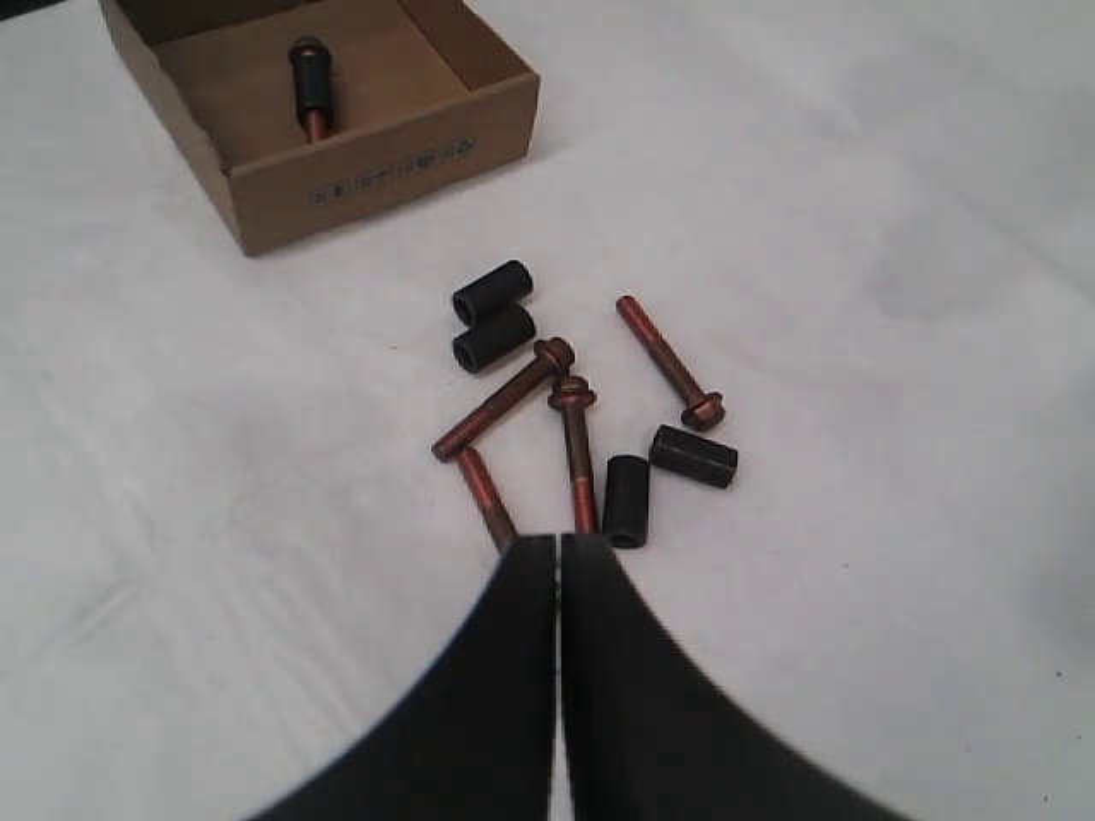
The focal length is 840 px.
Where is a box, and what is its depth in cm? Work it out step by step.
Position in the image: (385, 168)
Edges: (165, 128), (532, 128)
Size in the image = 532 - 165 = 367 px
Physical size ≈ 16.8 cm
Depth = focal length × physical size / size in the image = 840 × 16.8 / 367 = 38.5 cm
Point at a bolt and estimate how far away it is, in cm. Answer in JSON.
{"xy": [488, 496], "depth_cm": 32.5}
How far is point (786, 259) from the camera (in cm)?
42.9
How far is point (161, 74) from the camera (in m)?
0.35
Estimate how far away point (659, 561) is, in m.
0.34
